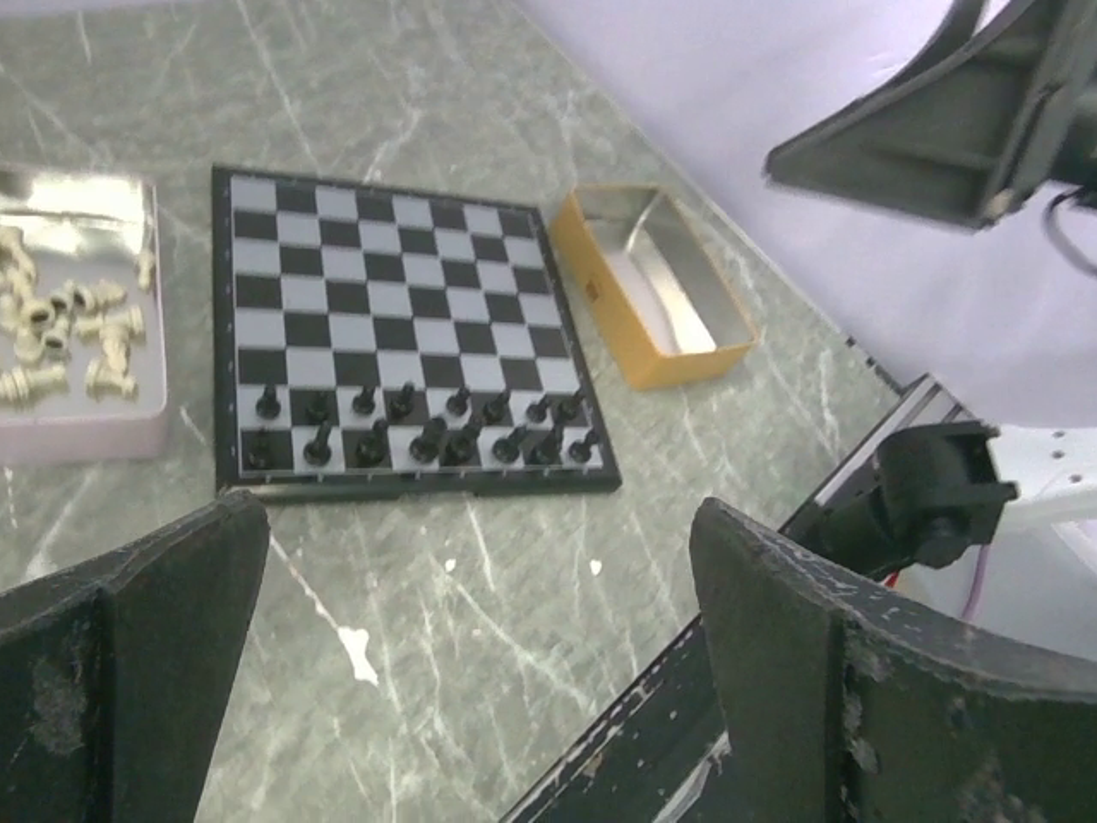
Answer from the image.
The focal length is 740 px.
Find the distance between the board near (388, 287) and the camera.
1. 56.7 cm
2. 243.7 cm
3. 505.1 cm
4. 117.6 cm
1. 56.7 cm

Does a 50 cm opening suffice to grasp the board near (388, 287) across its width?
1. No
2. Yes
2. Yes

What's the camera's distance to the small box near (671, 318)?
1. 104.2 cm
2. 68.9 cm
2. 68.9 cm

